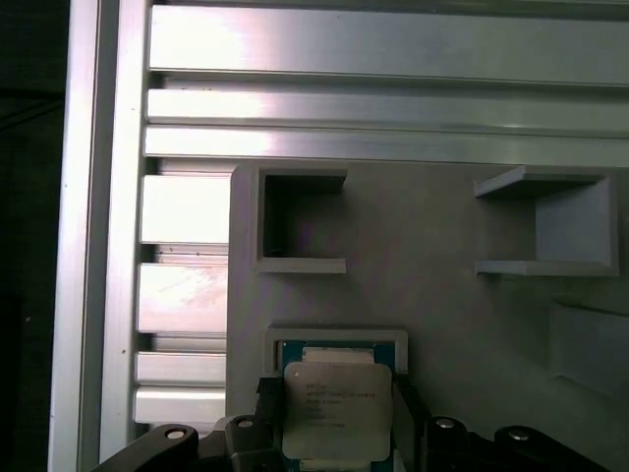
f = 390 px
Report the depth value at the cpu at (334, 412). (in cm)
From the lens, the cpu at (334, 412) is about 15.0 cm away.
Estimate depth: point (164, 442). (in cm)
The photo places point (164, 442) at a depth of 9.8 cm.
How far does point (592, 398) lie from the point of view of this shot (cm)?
Looking through the camera, point (592, 398) is about 17.0 cm away.
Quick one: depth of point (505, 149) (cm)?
Point (505, 149) is at a depth of 18.0 cm.
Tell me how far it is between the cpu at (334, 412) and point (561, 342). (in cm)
The straight-line distance between the cpu at (334, 412) and point (561, 342) is 10.2 cm.
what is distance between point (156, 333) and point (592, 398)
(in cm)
Point (156, 333) and point (592, 398) are 19.6 cm apart.
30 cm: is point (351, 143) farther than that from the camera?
No.
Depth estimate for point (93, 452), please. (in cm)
The distance between the lens and point (93, 452) is 17.3 cm.
